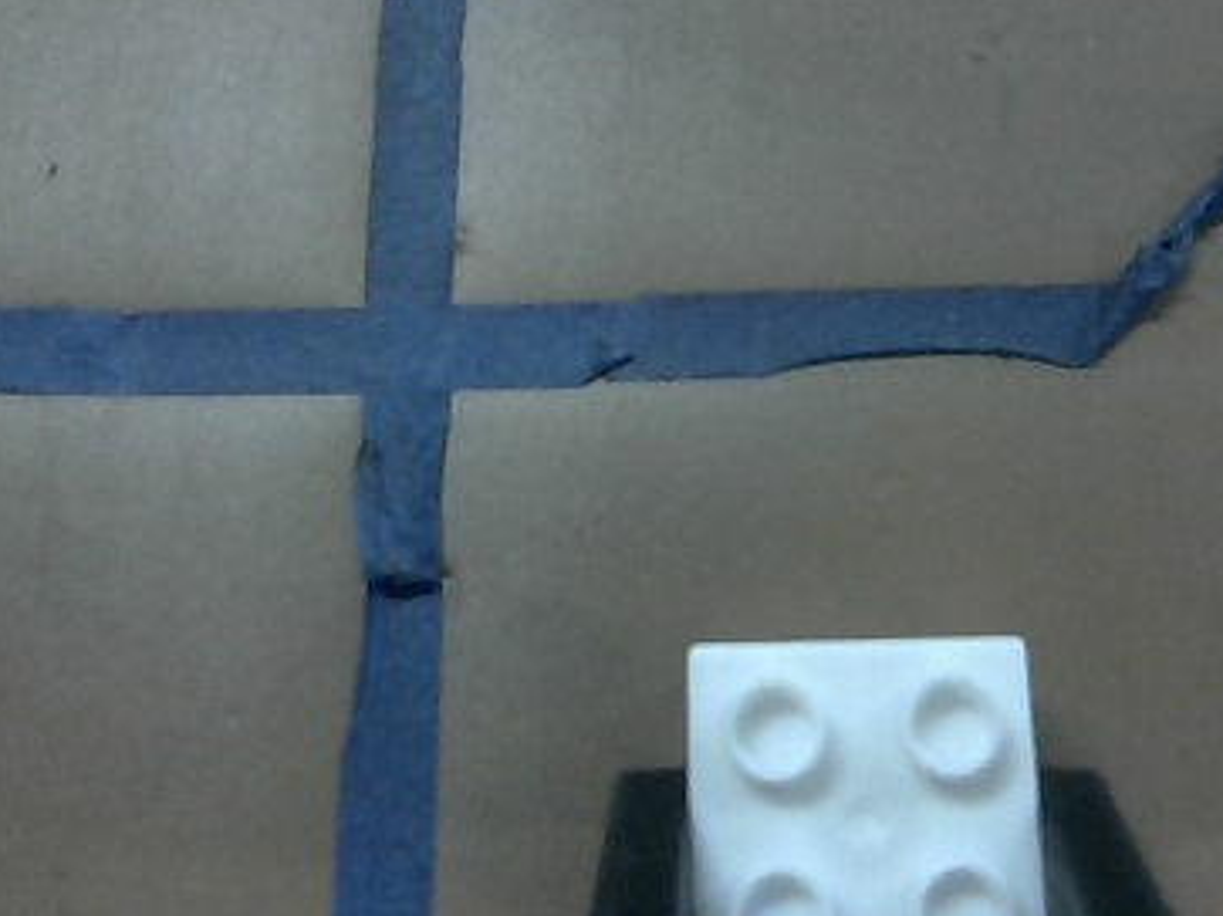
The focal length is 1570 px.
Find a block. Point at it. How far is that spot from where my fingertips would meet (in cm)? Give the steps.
Where the fingertips would meet: at (859, 870), depth ≈ 16.0 cm
Block: at (866, 860), depth ≈ 14.2 cm
Ahead = object depth - fingertip depth = 14.2 - 16.0 = -1.8 cm
Right of the fingertips ≈ -0.1 cm
Down from the fingertips ≈ -0.7 cm
Straight-line distance = √(ahead² + right² + down²) = √((-1.8)² + (-0.1)² + (-0.7)²) = 1.9 cm
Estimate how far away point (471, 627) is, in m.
0.17
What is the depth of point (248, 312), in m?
0.18
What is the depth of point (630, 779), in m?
0.16
